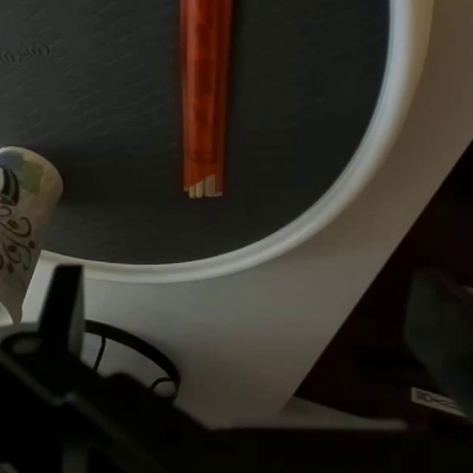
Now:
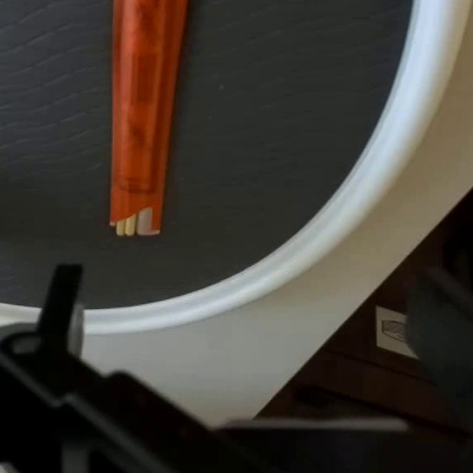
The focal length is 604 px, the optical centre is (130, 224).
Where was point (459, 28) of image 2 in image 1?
[420, 30]
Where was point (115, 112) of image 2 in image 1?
[184, 103]
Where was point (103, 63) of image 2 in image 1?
[174, 68]
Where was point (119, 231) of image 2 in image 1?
[191, 195]
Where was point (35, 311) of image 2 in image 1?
[127, 266]
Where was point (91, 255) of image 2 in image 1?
[170, 213]
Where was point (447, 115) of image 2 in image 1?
[435, 92]
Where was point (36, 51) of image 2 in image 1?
[127, 62]
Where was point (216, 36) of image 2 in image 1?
[252, 45]
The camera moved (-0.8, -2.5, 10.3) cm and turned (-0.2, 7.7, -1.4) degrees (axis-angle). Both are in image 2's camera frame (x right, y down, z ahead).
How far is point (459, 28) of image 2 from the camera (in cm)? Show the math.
In image 1: (420, 30)
Lens distortion: small
Corrected for the turn = (420, 30) rotated by (0.2, -7.7, 1.4) degrees = (330, 44)
Disparity in x = 330 - 459 = -129 px
Pixels from centre = 330 - 130 = 200 px
Depth = (focal length * move right - pixels from centre * move ahead) / disparity = (604 * (-0.8) - 200 * 10.3) / (-129) = (-483.2 - 2060) / (-129) = -2543.2 / (-129) = 19.7 cm
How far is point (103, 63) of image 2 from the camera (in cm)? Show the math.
In image 1: (174, 68)
Lens distortion: small
Corrected for the turn = (174, 68) rotated by (0.2, -7.7, 1.4) degrees = (97, 66)
Disparity in x = 97 - 103 = -6 px, too small to triangulate
Depth by eye ≈ 25.1 cm
